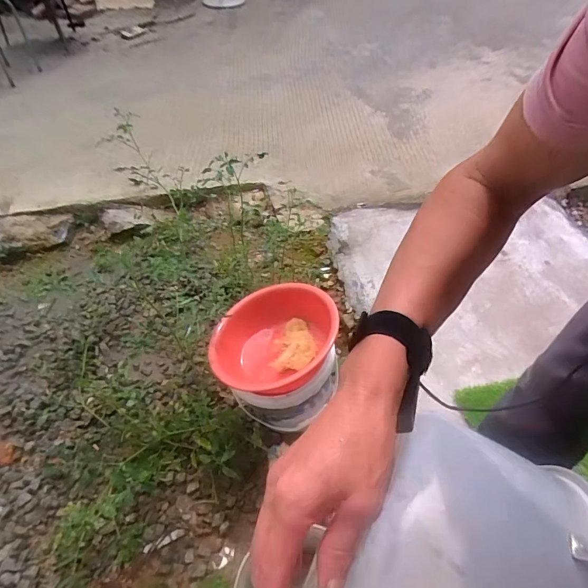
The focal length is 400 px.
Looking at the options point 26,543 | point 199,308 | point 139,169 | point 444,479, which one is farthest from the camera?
point 139,169

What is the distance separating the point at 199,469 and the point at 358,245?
3.128 ft

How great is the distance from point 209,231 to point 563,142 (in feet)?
5.00

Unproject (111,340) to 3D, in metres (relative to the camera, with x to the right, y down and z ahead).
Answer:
(-0.644, 0.165, 1.411)

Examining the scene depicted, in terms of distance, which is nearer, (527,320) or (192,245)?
(527,320)

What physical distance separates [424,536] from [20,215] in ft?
6.43

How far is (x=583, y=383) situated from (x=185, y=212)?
5.270 feet

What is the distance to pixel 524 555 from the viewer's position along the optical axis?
0.38 metres

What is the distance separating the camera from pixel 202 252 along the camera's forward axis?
1.62 m

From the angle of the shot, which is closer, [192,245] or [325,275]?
[325,275]

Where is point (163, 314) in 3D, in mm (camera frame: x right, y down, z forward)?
(-477, 76, 1466)

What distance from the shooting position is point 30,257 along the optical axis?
1.64m

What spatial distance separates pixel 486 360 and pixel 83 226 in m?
1.68

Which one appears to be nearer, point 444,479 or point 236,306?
point 444,479

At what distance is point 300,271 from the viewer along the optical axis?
5.222ft

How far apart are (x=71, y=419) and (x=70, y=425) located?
0.02 meters

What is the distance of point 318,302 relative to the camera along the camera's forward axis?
104.9 cm

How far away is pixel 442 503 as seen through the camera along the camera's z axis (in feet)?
1.31

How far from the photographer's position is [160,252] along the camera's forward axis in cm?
164.7

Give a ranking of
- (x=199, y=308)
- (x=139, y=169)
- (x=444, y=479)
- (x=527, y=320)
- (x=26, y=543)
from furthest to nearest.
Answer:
1. (x=139, y=169)
2. (x=199, y=308)
3. (x=527, y=320)
4. (x=26, y=543)
5. (x=444, y=479)

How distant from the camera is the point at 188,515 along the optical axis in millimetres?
1054

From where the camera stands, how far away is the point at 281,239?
1.63m

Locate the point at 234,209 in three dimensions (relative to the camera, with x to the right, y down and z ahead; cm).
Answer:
(-24.1, -34.2, 162.2)
